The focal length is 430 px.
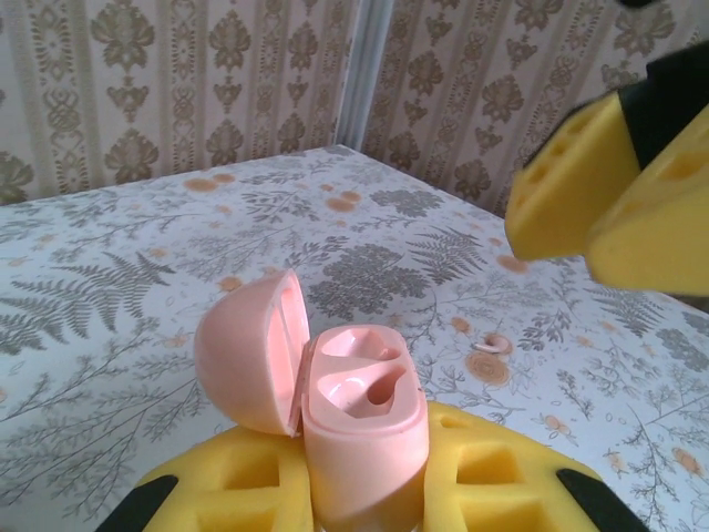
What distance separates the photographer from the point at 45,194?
45.8 centimetres

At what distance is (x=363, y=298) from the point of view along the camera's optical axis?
42.2 cm

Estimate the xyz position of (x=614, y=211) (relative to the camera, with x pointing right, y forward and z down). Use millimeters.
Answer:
(65, 109, -14)

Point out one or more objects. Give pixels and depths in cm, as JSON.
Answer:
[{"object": "open charging case", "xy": [361, 428], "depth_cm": 6.2}]

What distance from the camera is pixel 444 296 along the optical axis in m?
0.455

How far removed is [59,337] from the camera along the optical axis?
11.91 inches

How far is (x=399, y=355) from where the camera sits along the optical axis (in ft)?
0.284

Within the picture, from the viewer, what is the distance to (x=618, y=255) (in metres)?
0.106

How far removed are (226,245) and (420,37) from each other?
51.1 cm

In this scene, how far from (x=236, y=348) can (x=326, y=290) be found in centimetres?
35.7

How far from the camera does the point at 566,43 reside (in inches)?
23.63

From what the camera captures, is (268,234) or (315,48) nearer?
(268,234)

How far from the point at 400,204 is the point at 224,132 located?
0.274m

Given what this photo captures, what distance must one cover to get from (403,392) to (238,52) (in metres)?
0.613

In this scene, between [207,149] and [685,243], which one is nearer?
[685,243]

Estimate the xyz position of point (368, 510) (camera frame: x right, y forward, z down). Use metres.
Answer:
(0.001, 0.064, 0.036)

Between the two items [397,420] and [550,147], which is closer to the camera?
[397,420]

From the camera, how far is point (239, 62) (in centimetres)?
58.4
